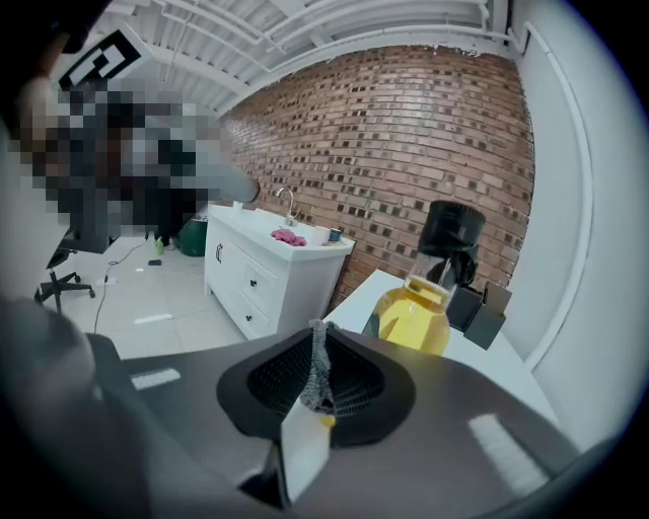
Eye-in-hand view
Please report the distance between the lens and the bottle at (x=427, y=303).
~0.074 metres
